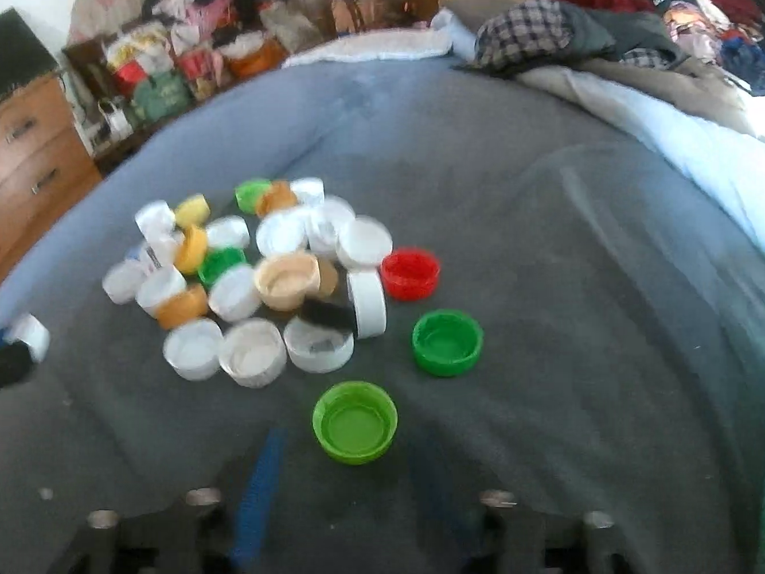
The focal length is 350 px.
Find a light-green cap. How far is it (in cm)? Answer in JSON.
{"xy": [355, 422], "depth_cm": 12.7}
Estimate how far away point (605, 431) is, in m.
0.114
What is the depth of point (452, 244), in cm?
19.5
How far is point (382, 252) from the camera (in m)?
0.184
